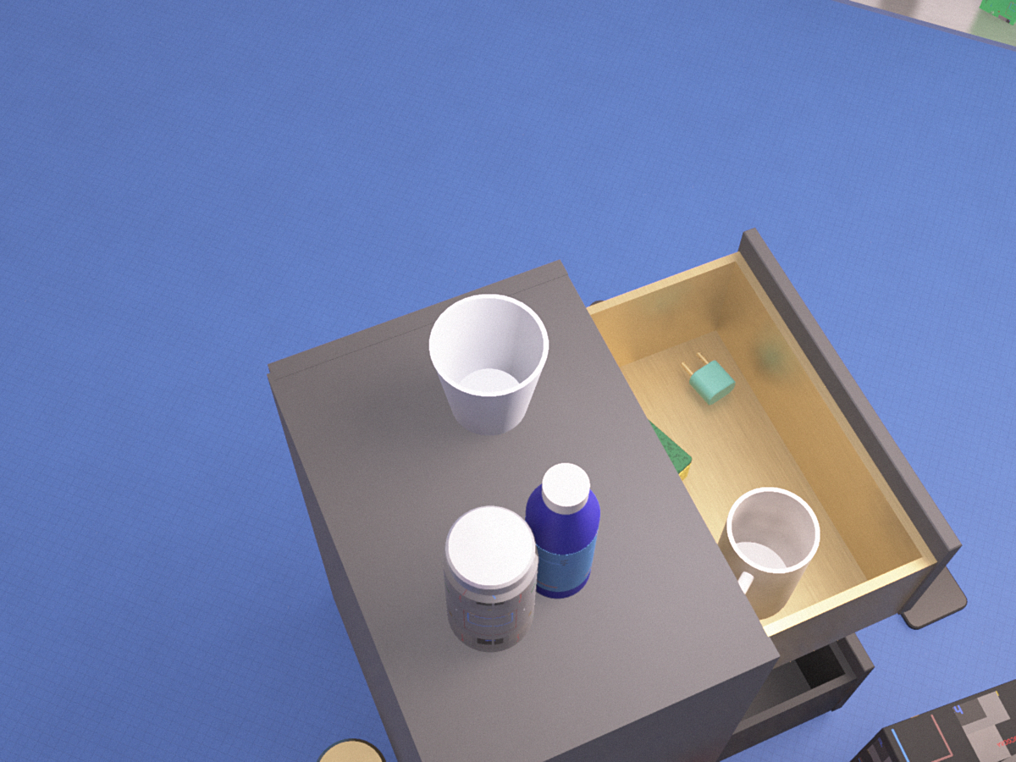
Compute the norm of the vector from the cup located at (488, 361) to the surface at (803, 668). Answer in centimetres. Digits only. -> 60.3
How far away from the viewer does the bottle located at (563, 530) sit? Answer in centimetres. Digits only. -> 85.4
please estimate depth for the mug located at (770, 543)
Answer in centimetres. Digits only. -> 112.9
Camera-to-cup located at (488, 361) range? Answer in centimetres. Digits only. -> 103.0
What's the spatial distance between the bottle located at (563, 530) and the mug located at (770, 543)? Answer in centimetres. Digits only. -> 33.7
